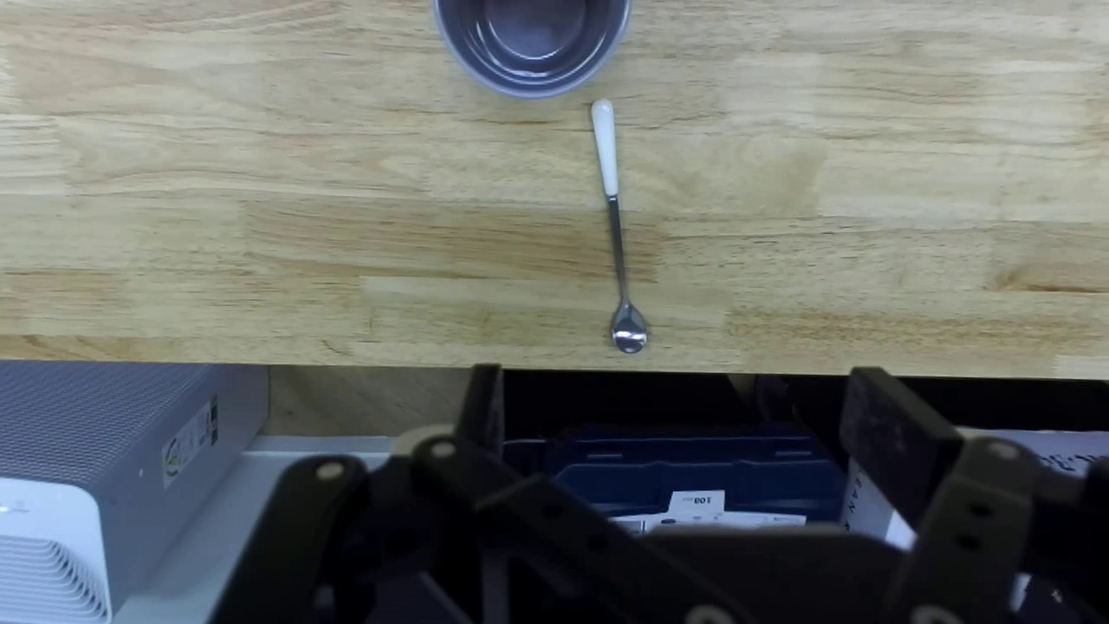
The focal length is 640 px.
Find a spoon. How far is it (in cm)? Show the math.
Location: (629, 326)
Edges: (608, 101), (630, 353)
Apparent size = sqrt((630 - 608)^2 + (353 - 101)^2) = 253 px
True size ≈ 17.3 cm
Depth = focal length * true size / apparent size = 640 * 17.3 / 253 = 43.8 cm
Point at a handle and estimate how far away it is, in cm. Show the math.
Location: (602, 107)
Edges: (601, 100), (610, 196)
Apparent size = sqrt((610 - 601)^2 + (196 - 100)^2) = 96 px
True size ≈ 6.0 cm
Depth = focal length * true size / apparent size = 640 * 6.0 / 96 = 40.0 cm
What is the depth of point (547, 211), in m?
0.428
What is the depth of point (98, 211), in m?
0.423
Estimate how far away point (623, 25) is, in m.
0.269
